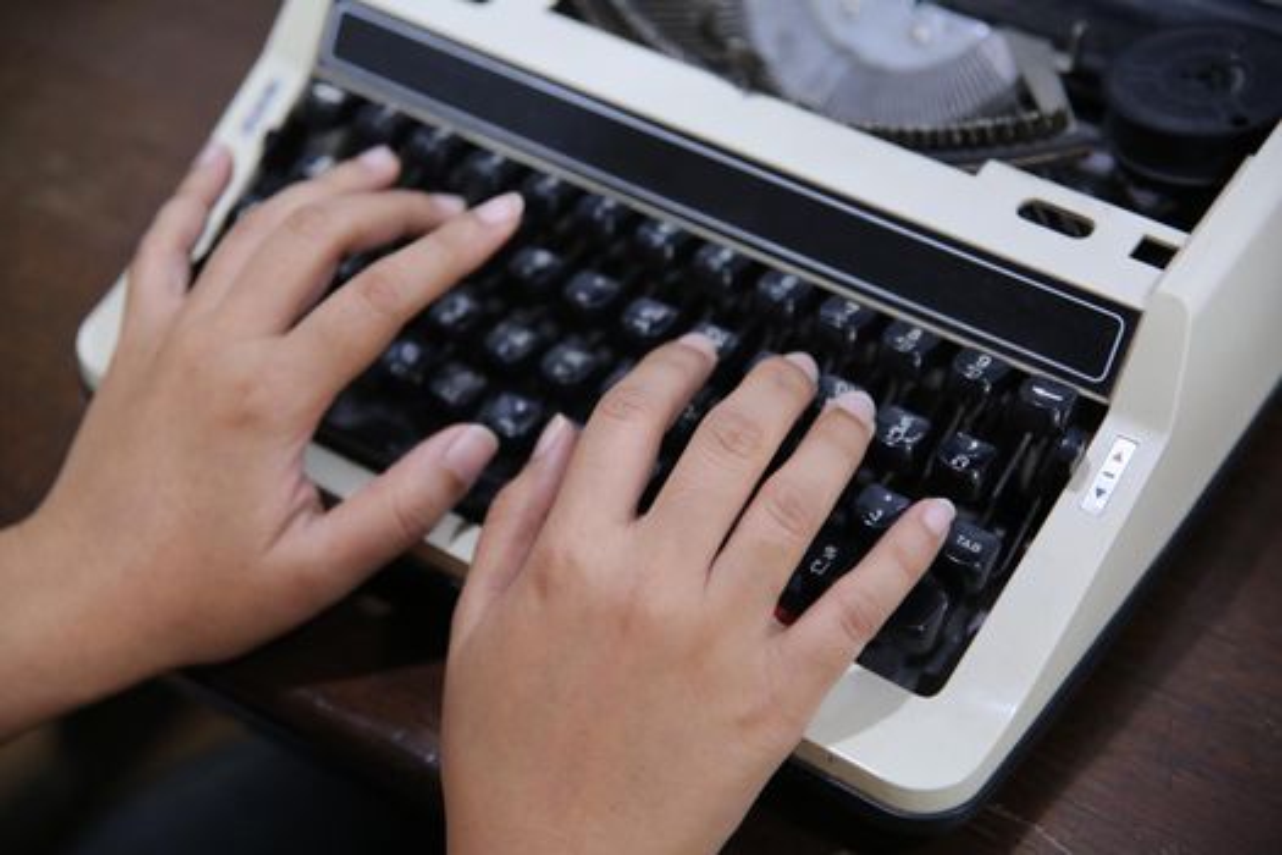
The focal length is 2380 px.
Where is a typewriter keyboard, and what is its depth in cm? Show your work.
Location: (753, 316)
Opposite edges: (255, 184), (1046, 514)
Span in the image = sqrt((1046 - 255)**2 + (514 - 184)**2) = 857 px
Real span ~ 25.0 cm
Depth = focal length * real span / span in the image = 2380 * 25.0 / 857 = 69.4 cm
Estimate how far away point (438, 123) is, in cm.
74.6
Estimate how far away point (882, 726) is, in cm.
61.8
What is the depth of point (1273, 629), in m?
0.675
